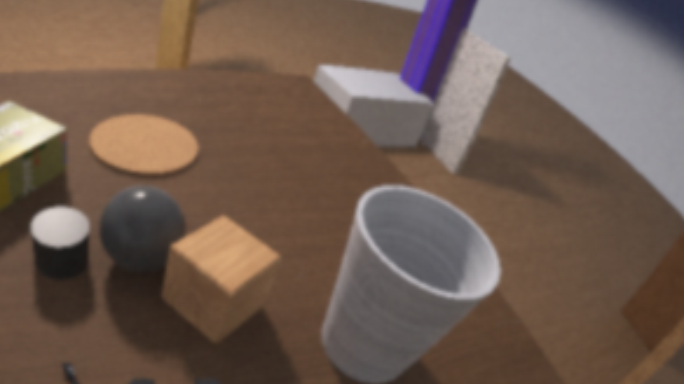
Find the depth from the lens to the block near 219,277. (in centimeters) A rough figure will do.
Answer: Roughly 26 cm from the viewpoint.
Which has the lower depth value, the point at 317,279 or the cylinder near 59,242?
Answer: Looks like the cylinder near 59,242.
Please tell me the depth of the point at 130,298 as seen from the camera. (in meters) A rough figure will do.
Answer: Somewhere near 0.29 m.
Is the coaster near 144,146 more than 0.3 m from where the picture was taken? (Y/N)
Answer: Y
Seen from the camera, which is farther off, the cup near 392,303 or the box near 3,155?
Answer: The box is further away.
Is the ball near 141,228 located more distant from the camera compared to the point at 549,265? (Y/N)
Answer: N
